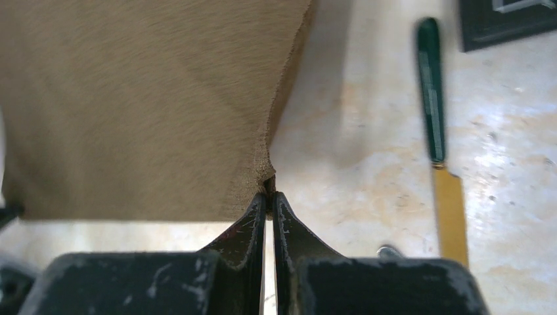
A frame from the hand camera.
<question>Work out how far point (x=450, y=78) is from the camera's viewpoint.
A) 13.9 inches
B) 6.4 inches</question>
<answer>B</answer>
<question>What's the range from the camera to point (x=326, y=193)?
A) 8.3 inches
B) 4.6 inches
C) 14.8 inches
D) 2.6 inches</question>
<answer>A</answer>
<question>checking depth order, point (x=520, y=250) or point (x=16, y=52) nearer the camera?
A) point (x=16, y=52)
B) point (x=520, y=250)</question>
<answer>B</answer>
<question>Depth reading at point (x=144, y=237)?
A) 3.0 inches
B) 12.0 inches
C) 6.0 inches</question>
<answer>B</answer>
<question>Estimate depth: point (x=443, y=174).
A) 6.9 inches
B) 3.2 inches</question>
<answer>A</answer>
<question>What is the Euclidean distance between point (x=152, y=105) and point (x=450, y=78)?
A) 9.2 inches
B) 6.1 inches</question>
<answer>A</answer>
